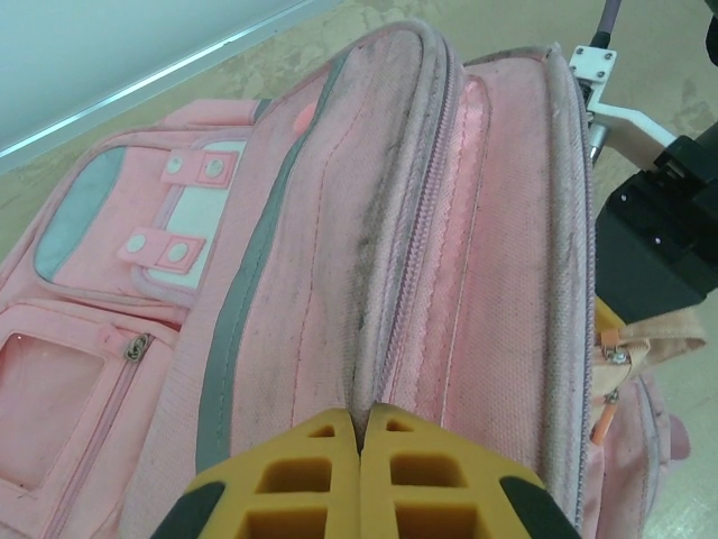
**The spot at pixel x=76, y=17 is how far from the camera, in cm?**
Roughly 42.9 centimeters from the viewpoint.

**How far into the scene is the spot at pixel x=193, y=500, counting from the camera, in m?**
It's 0.060 meters away.

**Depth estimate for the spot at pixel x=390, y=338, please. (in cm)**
It's 10.0 centimeters away.

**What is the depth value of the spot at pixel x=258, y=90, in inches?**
That's 17.2 inches.

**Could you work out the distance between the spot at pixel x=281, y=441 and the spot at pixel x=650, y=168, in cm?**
22.3 centimeters or so.

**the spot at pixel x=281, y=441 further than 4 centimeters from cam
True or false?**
true

